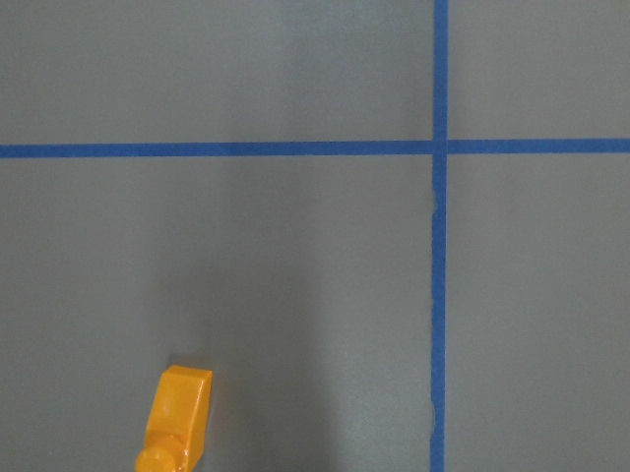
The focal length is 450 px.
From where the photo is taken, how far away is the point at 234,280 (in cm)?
33.3

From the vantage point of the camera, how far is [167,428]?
11.83 inches

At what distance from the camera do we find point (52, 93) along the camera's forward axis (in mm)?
339

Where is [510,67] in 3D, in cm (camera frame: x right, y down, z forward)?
(13.6, -11.7, 31.8)

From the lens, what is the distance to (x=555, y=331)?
0.320m

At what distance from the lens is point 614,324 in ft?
1.041

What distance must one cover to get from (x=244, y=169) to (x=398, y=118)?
11.6cm

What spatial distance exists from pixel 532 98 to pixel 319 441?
287 millimetres

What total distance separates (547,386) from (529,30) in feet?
0.822

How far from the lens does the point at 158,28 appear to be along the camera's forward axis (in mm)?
334

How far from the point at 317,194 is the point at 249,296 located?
9.0cm

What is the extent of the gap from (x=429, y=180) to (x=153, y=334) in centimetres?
23.2

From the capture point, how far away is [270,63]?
0.329m

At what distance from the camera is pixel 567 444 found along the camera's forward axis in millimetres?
320

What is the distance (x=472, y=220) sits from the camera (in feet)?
1.056

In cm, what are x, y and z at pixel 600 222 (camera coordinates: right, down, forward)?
(19.8, -0.8, 31.7)

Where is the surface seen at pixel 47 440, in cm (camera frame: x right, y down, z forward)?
(-20.4, 15.6, 34.4)

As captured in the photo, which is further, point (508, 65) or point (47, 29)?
point (47, 29)

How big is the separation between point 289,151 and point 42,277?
0.209 meters
